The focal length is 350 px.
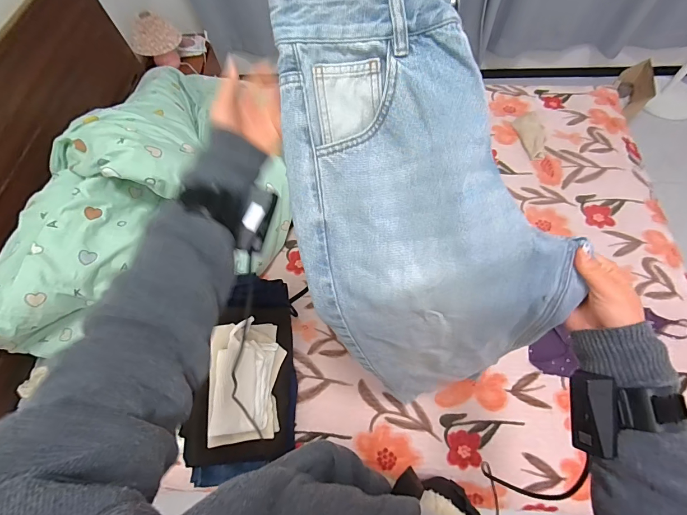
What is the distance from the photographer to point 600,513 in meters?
0.326

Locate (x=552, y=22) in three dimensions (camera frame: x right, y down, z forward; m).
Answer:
(1.015, -1.140, 1.715)

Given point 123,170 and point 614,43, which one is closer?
point 123,170

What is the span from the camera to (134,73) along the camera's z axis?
1.424 metres

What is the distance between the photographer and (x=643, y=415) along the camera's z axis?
1.010ft

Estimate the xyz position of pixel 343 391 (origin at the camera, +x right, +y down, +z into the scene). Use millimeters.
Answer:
(-1, 369, 973)

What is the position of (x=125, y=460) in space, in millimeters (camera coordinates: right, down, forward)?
(-132, 124, 215)

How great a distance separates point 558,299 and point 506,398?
71.7 cm

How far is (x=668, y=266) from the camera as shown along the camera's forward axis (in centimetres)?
107.1

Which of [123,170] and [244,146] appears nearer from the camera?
[244,146]

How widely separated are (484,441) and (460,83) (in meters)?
0.906

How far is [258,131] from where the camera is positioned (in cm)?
41.7

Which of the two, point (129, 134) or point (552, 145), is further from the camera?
point (552, 145)

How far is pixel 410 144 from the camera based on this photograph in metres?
0.337

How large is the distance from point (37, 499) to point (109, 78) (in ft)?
5.181

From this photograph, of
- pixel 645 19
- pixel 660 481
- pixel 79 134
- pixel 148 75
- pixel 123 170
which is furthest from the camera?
pixel 645 19

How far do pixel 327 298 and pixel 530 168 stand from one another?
1.193 meters

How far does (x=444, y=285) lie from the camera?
1.142 ft

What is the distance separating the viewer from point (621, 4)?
1606 millimetres

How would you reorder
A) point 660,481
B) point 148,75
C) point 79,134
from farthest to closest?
point 148,75, point 79,134, point 660,481

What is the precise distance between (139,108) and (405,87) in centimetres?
105.5

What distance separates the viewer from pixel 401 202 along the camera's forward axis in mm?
350

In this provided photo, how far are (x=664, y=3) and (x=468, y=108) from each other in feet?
6.750
